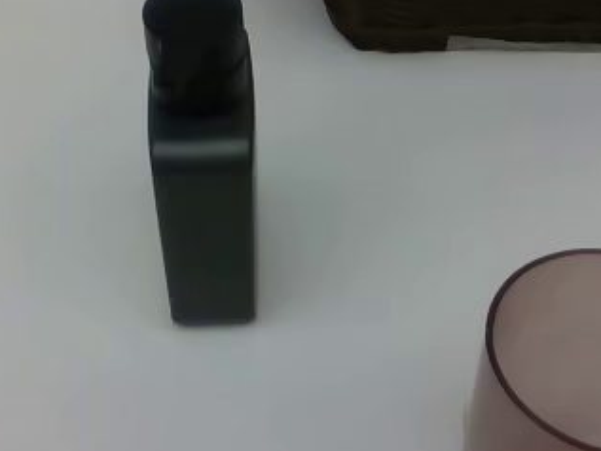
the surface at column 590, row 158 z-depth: 19.5 inches.
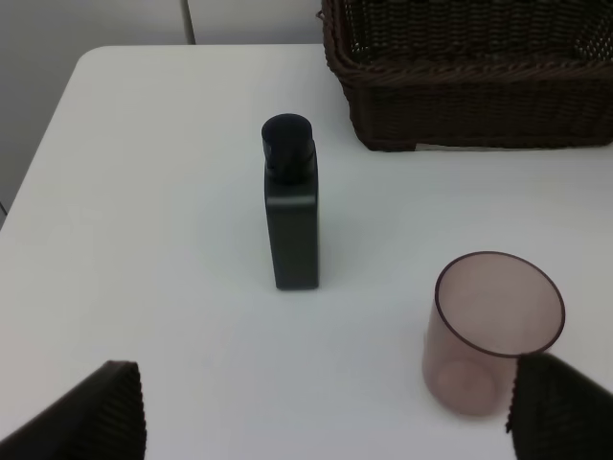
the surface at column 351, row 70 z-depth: 17.8 inches.
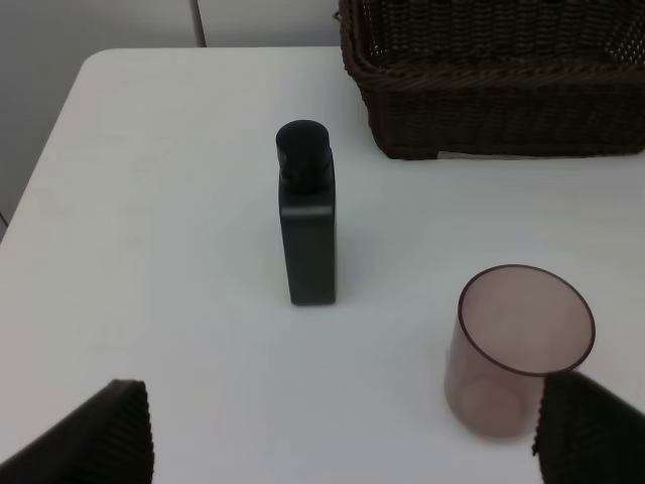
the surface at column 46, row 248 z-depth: 18.7 inches.
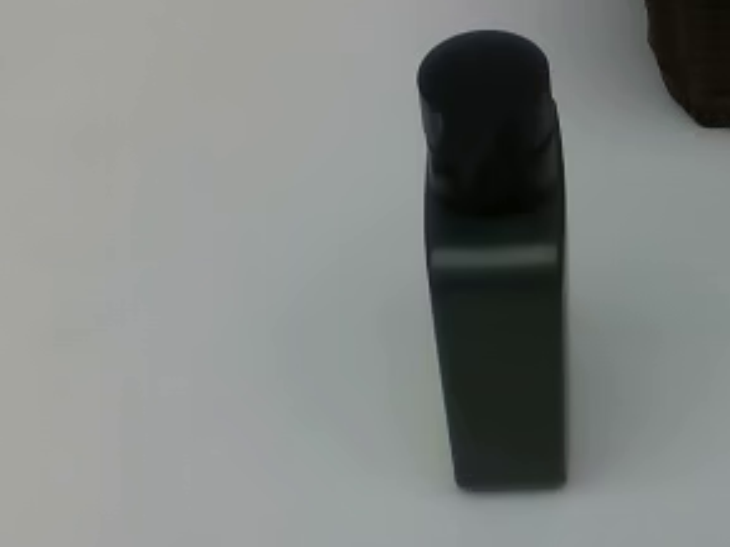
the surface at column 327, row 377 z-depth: 18.5 inches.
